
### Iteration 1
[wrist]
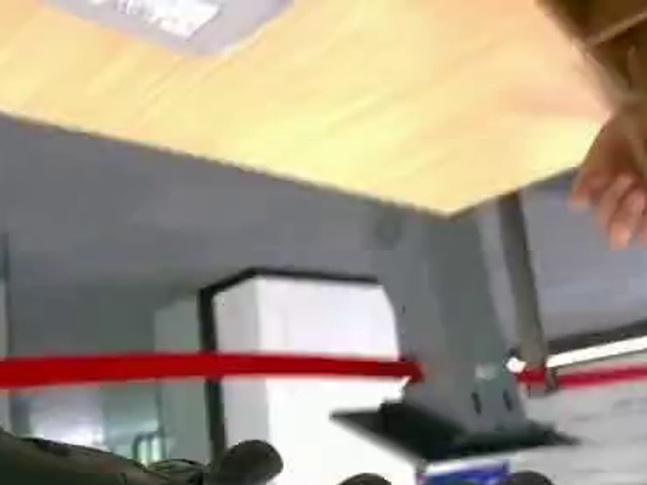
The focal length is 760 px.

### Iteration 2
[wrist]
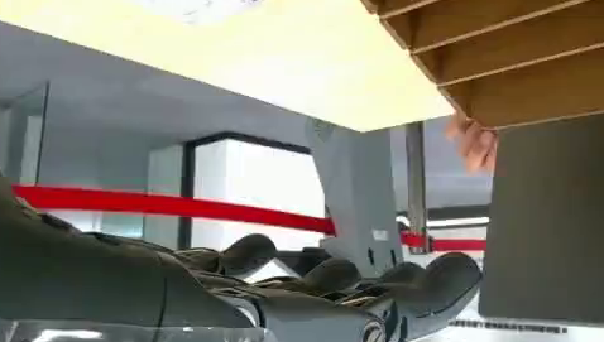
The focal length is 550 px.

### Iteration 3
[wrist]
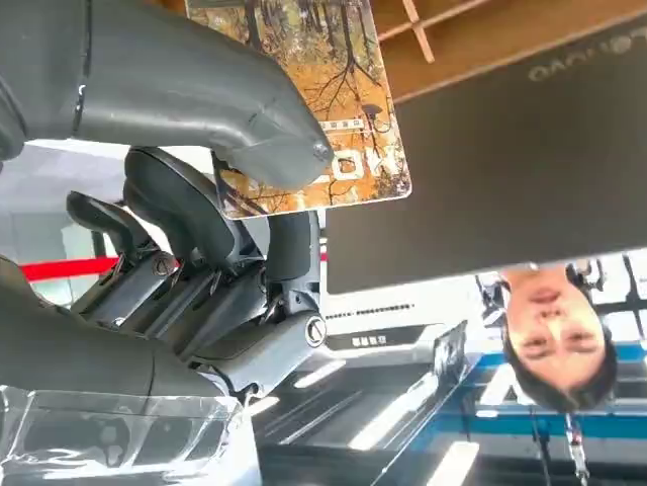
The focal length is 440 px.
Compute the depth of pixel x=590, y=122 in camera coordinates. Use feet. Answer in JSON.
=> {"answer_ft": 0.8}
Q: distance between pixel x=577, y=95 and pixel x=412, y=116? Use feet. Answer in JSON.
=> {"answer_ft": 0.3}
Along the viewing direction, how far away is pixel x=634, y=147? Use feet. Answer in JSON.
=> {"answer_ft": 0.8}
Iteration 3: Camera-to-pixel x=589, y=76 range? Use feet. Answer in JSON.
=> {"answer_ft": 0.9}
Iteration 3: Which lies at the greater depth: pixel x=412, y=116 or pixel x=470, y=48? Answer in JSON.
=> {"answer": "pixel x=412, y=116"}
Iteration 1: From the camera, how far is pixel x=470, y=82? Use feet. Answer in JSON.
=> {"answer_ft": 1.8}
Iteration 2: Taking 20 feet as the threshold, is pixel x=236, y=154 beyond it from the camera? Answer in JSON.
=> {"answer": false}
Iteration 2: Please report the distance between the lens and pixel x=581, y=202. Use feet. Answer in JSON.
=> {"answer_ft": 1.0}
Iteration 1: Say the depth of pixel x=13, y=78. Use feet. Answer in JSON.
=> {"answer_ft": 1.5}
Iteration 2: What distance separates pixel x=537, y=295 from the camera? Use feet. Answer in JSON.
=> {"answer_ft": 1.0}
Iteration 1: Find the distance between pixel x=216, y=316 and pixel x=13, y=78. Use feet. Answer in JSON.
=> {"answer_ft": 12.2}
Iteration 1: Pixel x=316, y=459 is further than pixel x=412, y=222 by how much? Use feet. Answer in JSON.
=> {"answer_ft": 7.2}
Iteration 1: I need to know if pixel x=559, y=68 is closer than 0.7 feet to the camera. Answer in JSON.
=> {"answer": false}
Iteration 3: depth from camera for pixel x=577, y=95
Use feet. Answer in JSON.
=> {"answer_ft": 0.9}
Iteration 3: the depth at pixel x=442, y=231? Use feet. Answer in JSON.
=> {"answer_ft": 0.9}
